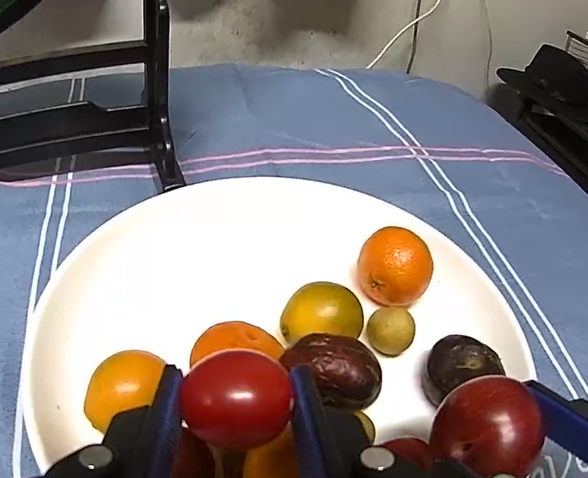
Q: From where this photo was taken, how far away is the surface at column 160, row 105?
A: Approximately 11.8 inches.
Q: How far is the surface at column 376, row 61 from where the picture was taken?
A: Around 40.9 inches.
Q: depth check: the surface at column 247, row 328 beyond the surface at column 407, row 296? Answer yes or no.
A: no
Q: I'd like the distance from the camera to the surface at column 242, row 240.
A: Maybe 10.6 inches.
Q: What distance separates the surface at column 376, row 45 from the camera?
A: It's about 40.0 inches away.
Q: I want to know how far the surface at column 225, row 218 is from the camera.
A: 10.6 inches.
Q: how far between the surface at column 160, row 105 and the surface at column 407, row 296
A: My estimate is 8.5 inches.
